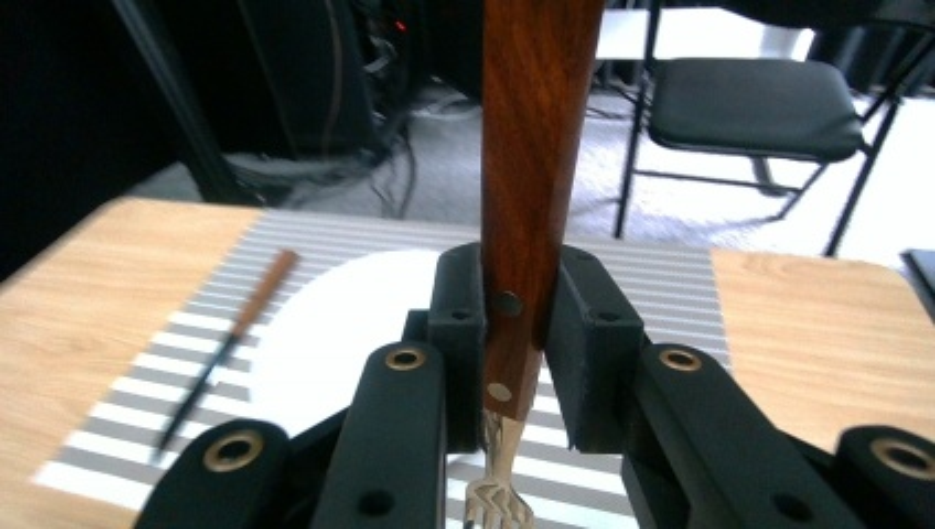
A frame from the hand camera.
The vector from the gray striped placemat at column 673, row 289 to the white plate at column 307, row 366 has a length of 0.296 metres.
